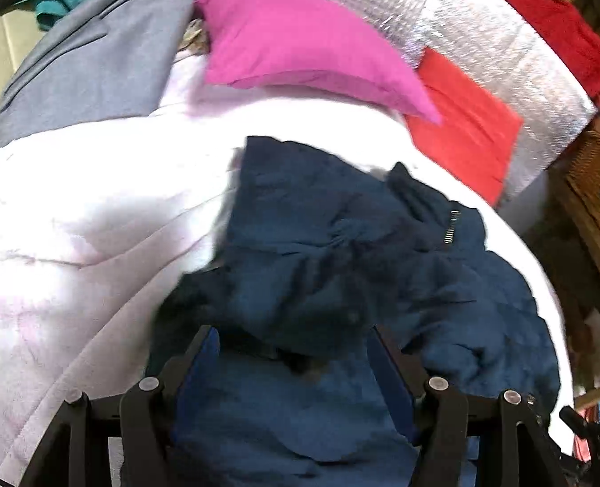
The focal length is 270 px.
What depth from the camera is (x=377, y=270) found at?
0.191m

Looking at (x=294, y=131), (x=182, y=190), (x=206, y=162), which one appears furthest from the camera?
(x=294, y=131)

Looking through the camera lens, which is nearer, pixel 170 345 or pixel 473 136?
pixel 170 345

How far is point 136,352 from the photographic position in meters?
0.133

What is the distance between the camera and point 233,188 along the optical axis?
246mm

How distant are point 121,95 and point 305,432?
0.420 m

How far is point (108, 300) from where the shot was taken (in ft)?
0.463

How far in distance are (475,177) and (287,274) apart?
702 mm

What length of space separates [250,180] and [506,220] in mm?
1163

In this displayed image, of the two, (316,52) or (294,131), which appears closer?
(316,52)

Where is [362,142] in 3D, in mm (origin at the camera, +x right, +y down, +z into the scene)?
(101, -163, 410)

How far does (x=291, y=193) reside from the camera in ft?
0.692

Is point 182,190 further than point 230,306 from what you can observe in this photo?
Yes

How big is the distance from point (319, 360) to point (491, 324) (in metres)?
0.134

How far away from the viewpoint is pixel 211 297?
162mm

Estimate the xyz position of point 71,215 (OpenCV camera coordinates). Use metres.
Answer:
(-0.196, -0.027, 0.174)

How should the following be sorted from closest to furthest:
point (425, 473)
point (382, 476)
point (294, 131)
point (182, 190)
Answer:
point (425, 473)
point (382, 476)
point (182, 190)
point (294, 131)

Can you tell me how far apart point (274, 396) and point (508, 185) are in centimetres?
111.7

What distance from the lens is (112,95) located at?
0.260 metres

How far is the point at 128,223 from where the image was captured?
0.190 metres

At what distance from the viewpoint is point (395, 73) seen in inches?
13.05

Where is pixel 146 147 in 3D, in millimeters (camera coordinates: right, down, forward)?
(-171, -111, 259)

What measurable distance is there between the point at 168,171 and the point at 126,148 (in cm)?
7.3
